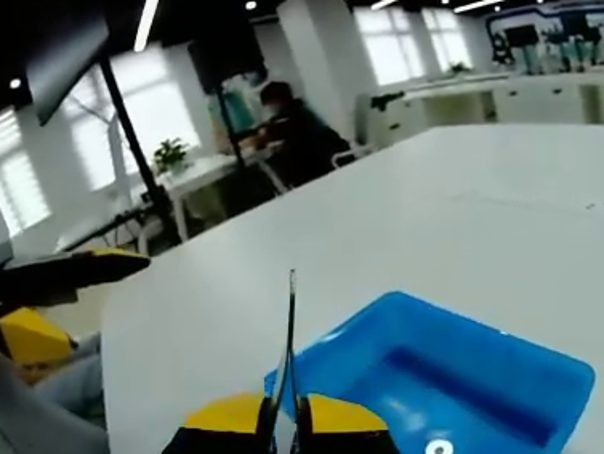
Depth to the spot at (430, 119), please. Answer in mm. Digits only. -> 2875
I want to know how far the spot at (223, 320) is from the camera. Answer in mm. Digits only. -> 386
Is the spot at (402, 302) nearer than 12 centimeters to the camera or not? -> No.
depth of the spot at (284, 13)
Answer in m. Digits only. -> 3.663
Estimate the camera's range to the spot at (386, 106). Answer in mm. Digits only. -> 3283
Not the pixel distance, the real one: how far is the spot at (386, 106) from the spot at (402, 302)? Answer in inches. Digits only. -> 134.4
